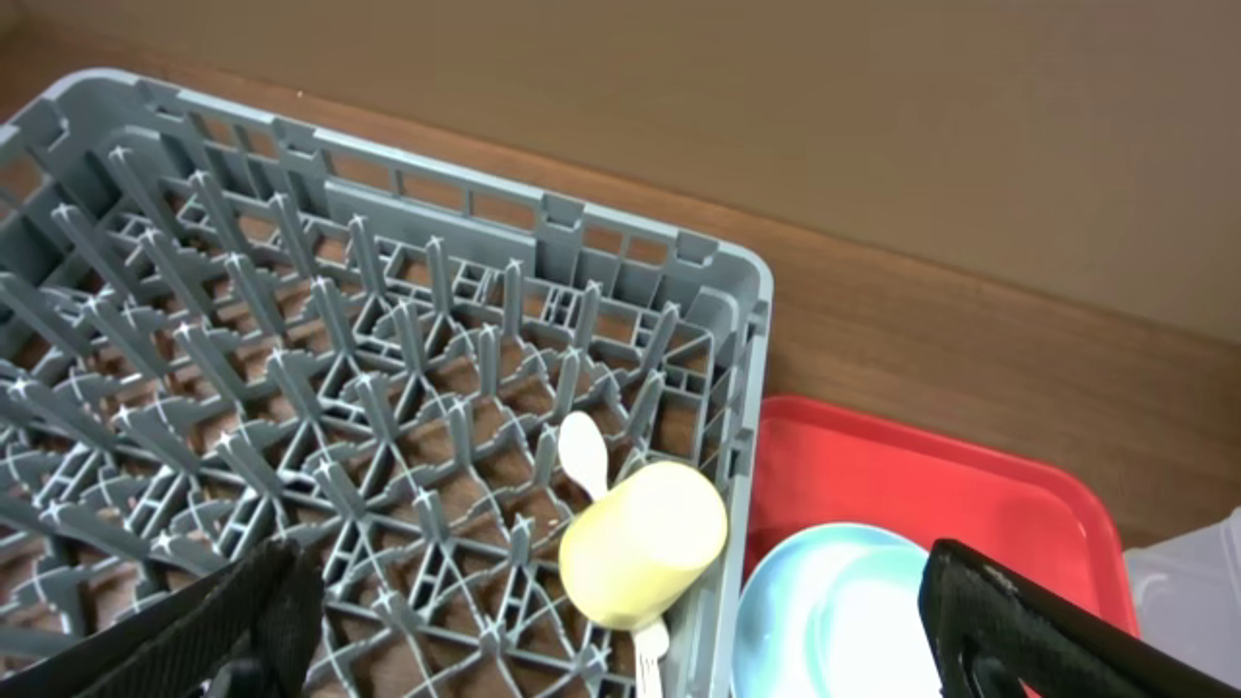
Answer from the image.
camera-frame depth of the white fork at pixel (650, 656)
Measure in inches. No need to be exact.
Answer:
14 inches
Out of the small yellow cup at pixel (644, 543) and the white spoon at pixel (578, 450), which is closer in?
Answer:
the small yellow cup
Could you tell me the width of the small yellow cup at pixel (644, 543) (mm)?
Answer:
61 millimeters
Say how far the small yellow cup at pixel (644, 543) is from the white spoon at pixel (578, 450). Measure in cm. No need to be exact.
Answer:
11 centimeters
